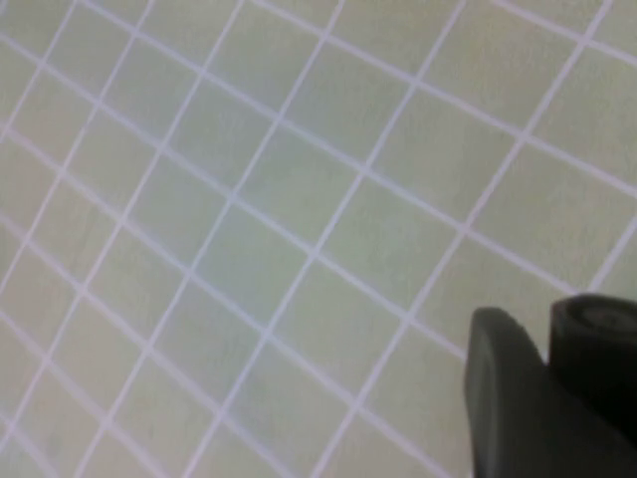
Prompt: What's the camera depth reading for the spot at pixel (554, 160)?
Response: Close to 22.2 cm.

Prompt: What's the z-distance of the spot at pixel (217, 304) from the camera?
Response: Depth: 27.1 cm.

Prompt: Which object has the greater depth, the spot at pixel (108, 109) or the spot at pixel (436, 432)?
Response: The spot at pixel (108, 109) sits farther back.

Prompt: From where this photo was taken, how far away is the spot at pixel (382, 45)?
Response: Roughly 25.5 cm from the viewpoint.

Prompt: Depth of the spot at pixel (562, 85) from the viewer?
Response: About 22.4 cm from the camera.

